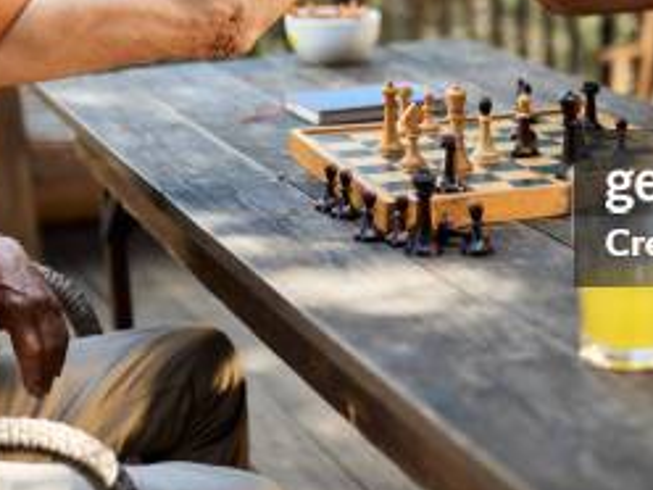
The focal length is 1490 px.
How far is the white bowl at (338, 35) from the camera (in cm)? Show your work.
Opposite edges: (284, 32), (380, 32)
Actual span ≈ 18.2 cm
Apparent span = 380 − 284 = 96 px
Distance from the camera = focal length × actual span ÷ apparent span = 1490 × 18.2 ÷ 96 = 282.5 cm
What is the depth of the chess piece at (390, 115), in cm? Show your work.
Opposite edges: (392, 81), (391, 160)
Actual span ≈ 10.4 cm
Apparent span = √((392 − 391)² + (160 − 81)²) = 79 px
Distance from the camera = focal length × actual span ÷ apparent span = 1490 × 10.4 ÷ 79 = 196.2 cm
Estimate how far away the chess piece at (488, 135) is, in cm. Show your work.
Opposite edges: (487, 96), (487, 164)
Actual span ≈ 8.7 cm
Apparent span = 164 − 96 = 68 px
Distance from the camera = focal length × actual span ÷ apparent span = 1490 × 8.7 ÷ 68 = 190.6 cm
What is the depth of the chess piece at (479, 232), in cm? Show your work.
Opposite edges: (470, 204), (482, 256)
Actual span ≈ 5.7 cm
Apparent span = √((482 − 470)² + (256 − 204)²) = 53 px
Distance from the camera = focal length × actual span ÷ apparent span = 1490 × 5.7 ÷ 53 = 160.2 cm
